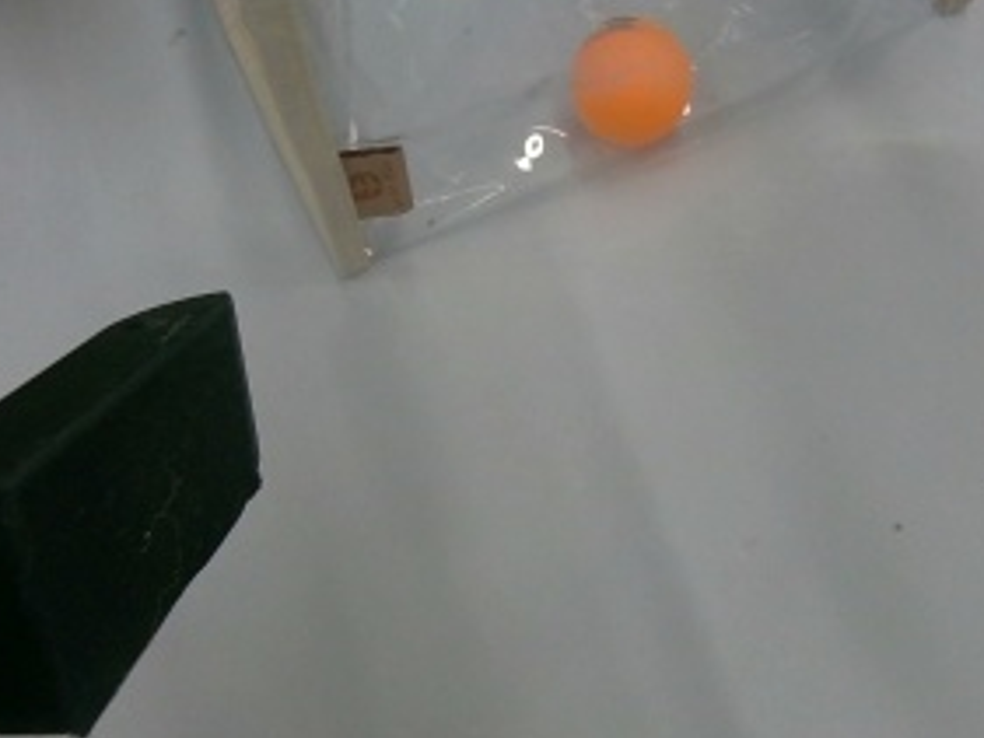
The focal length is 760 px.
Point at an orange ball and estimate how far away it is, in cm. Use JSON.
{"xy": [632, 82], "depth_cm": 25.8}
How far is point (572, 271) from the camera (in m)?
0.26
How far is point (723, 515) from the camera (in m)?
0.24
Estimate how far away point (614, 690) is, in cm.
22.4
